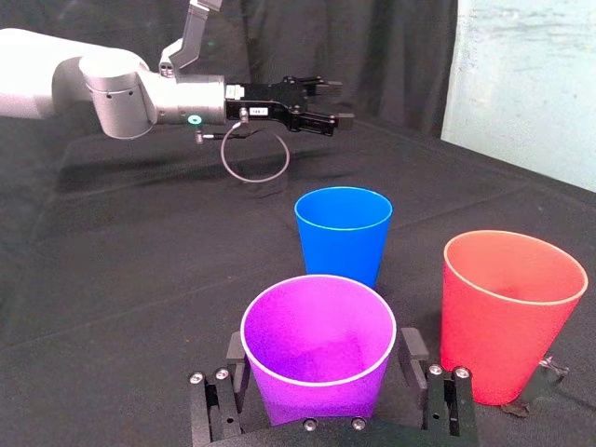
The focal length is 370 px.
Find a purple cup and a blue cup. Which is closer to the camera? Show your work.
Purple cup: at (318, 332), depth ≈ 19.3 cm
Blue cup: at (345, 221), depth ≈ 28.1 cm
Compare the depths: 19.3 < 28.1
Answer: purple cup
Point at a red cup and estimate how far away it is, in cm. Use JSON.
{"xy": [514, 288], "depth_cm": 21.4}
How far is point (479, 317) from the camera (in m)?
0.172
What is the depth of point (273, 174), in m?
0.517
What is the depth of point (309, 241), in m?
0.235
